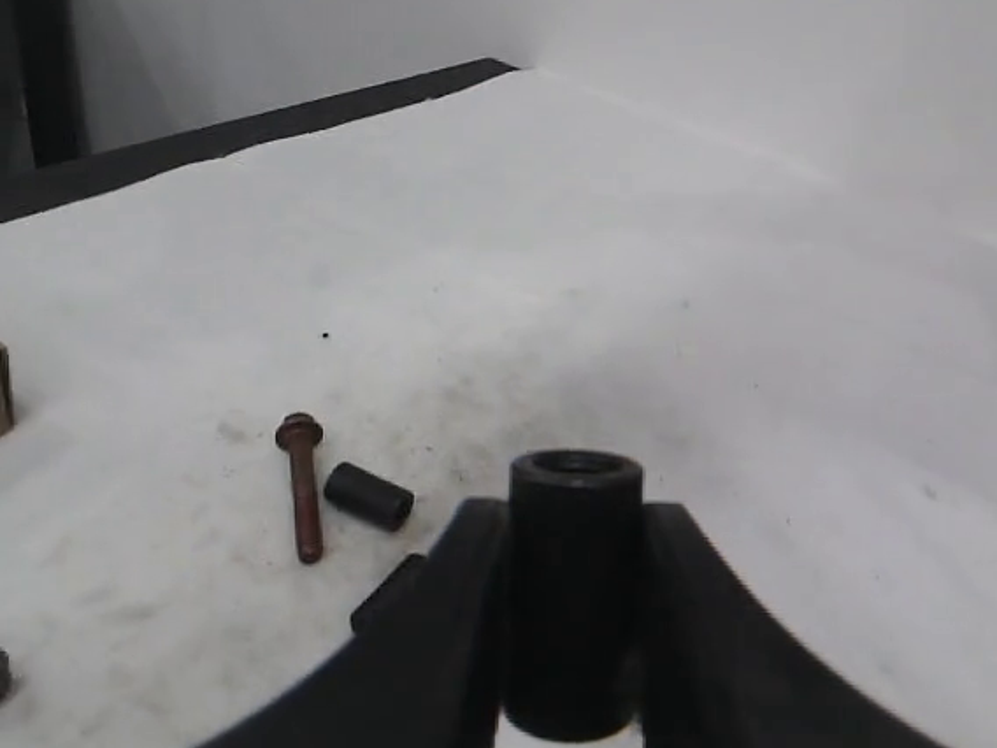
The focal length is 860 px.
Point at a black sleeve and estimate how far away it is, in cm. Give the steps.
Pixel: (576, 597)
Endpoints: (571, 742), (578, 450)
Size in pixels = √((578 − 571)² + (742 − 450)²) = 292 px
True size ≈ 3.6 cm
Distance from the camera = focal length × true size / size in pixels = 860 × 3.6 / 292 = 10.6 cm
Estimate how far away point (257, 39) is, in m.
1.067
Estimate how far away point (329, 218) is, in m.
0.571
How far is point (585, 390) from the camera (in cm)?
45.8
